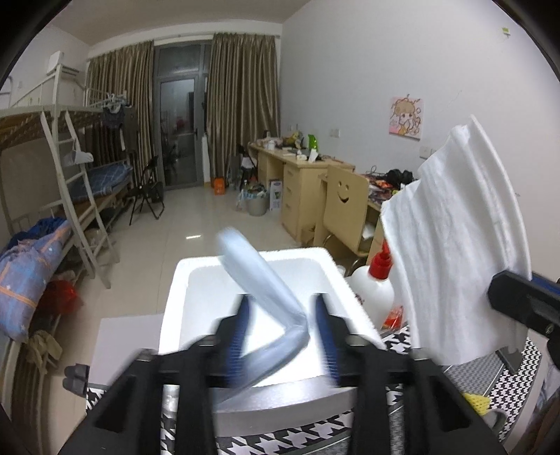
point (289, 203) or the open white foam box at pixel (182, 280) farther away = point (289, 203)
point (126, 208) or point (231, 345) farther away = point (126, 208)
point (262, 99) or point (364, 136) farther away = point (262, 99)
point (293, 266) or point (220, 201) farther away = point (220, 201)
direct distance point (126, 208)–the open white foam box at pixel (182, 280) (metres) = 3.28
